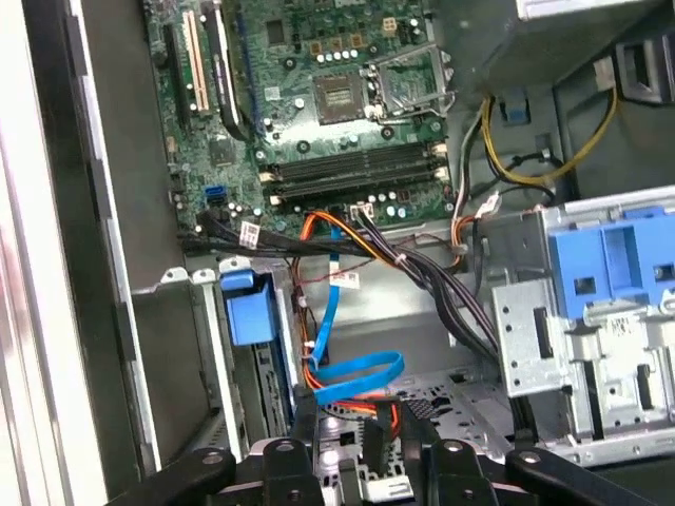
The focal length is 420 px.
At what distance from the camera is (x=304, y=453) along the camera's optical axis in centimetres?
11.0

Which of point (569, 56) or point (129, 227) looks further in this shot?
point (569, 56)

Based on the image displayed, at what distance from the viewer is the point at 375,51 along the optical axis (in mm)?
369

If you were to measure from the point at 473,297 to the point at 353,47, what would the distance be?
240 mm

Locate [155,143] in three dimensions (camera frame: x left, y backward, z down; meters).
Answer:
(0.150, -0.349, -0.095)

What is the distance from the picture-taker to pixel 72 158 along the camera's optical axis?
0.699 feet

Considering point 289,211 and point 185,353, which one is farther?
point 289,211

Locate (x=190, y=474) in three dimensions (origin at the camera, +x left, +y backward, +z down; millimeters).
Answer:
(35, -101, 53)

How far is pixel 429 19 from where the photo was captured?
0.372 metres

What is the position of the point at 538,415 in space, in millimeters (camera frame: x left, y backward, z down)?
(-132, -269, 103)

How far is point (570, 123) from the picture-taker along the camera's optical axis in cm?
36.6

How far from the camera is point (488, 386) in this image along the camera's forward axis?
1.167 ft

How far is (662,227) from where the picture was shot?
0.219 metres

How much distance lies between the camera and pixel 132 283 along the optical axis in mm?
241

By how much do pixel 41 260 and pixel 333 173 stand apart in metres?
0.287

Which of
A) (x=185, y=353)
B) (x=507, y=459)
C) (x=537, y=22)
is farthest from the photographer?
(x=185, y=353)

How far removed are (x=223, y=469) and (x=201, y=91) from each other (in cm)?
33.1

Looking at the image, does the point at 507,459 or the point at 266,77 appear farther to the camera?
the point at 266,77

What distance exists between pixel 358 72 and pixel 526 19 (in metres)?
0.167

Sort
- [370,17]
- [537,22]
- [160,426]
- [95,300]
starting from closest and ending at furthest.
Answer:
[95,300], [537,22], [160,426], [370,17]

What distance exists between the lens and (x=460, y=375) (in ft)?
1.262

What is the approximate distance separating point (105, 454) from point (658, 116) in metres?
0.380

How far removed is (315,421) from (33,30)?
0.781 ft
